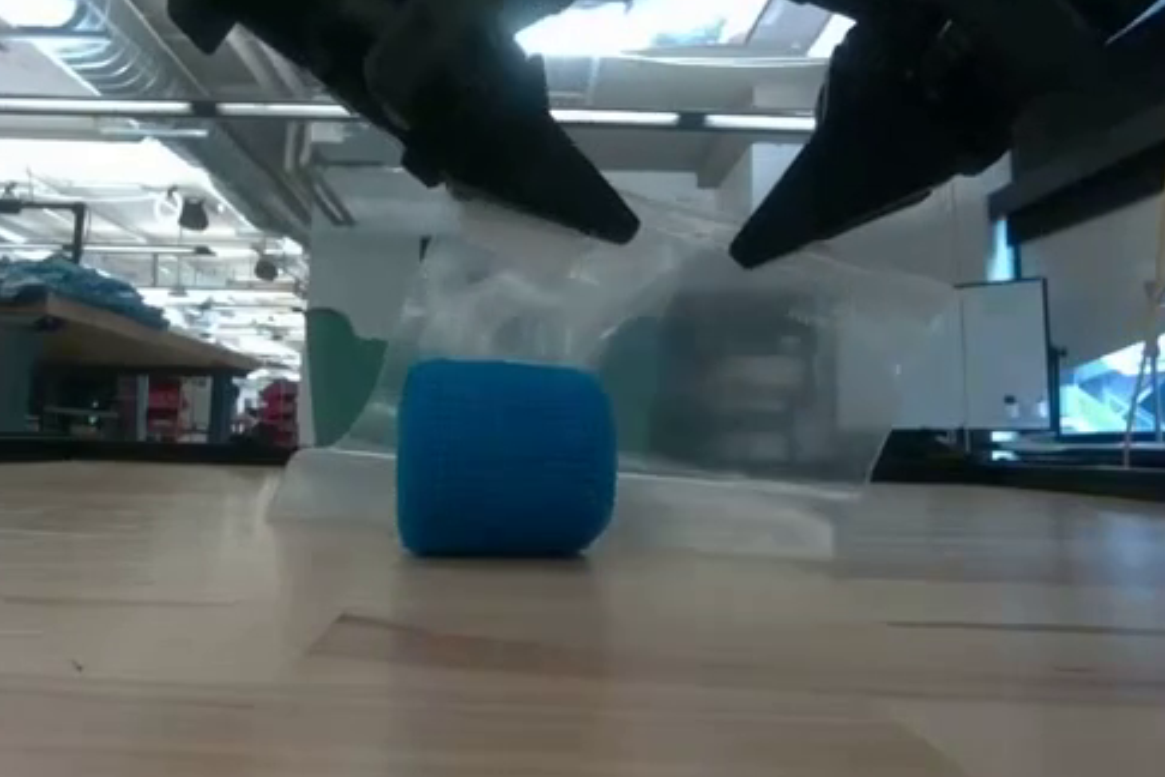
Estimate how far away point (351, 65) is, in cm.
31.7
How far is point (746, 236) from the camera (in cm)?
29.9
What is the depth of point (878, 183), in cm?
27.3
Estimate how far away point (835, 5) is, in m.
0.314
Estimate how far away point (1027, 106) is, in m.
0.203
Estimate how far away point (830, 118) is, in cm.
27.6
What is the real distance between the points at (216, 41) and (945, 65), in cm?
29.4
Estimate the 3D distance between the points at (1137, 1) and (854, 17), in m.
0.093
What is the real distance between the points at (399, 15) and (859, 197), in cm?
16.9
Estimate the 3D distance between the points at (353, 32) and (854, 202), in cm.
20.2
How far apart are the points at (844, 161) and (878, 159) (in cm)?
1.1
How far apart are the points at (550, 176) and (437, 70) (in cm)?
8.7
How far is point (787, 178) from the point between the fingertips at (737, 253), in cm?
3.5
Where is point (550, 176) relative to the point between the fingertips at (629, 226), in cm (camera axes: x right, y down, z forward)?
-3.4, -1.9, -1.1
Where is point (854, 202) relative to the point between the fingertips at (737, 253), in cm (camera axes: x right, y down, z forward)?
3.2, -1.3, -3.2
